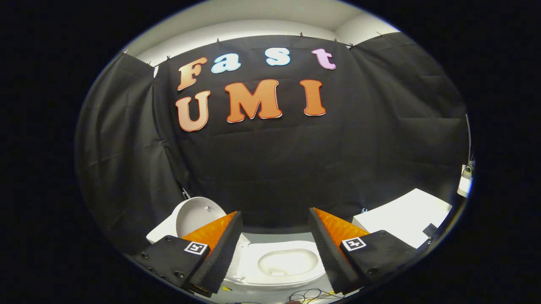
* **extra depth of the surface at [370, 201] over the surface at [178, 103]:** 7.3 in
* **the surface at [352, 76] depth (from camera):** 35.8 in
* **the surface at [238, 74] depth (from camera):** 34.7 in
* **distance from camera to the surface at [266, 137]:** 39.1 in
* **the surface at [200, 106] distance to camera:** 36.1 in
